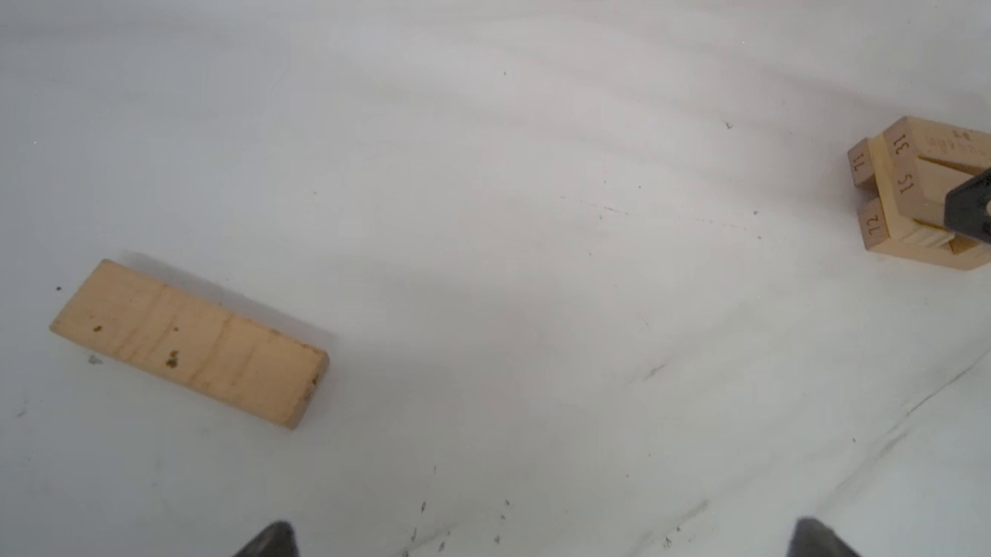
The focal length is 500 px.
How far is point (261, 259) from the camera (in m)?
0.190
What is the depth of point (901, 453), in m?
0.237
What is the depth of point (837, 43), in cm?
35.0
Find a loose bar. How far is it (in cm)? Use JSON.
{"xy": [190, 342], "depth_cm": 16.0}
